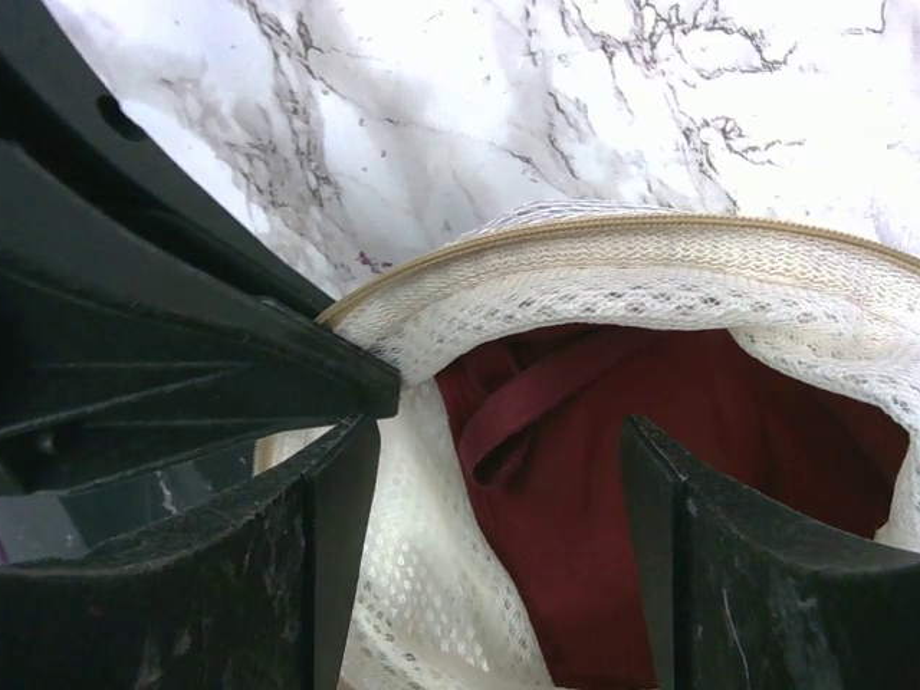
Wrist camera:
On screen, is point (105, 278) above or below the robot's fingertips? above
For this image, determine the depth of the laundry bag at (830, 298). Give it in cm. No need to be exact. 10
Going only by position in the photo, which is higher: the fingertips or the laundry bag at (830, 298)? the laundry bag at (830, 298)
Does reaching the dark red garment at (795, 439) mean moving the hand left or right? right
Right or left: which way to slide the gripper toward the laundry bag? right
